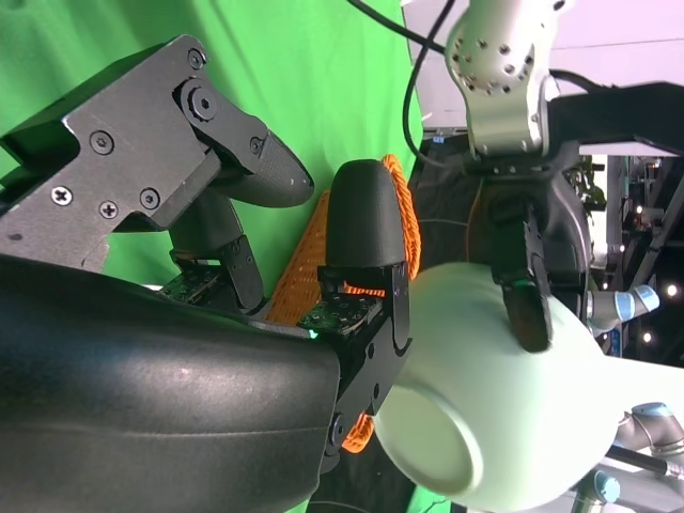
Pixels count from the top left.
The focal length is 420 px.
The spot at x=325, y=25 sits 0.45 m from the camera.
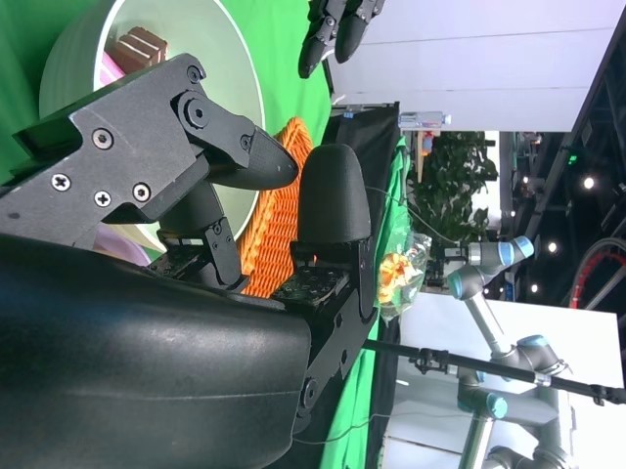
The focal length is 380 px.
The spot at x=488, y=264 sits 1.21 m from the camera.
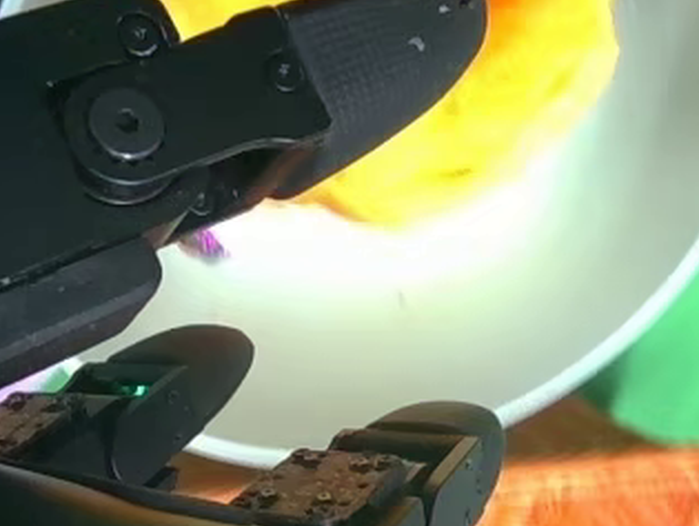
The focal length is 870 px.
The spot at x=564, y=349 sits 0.29 m from the camera.
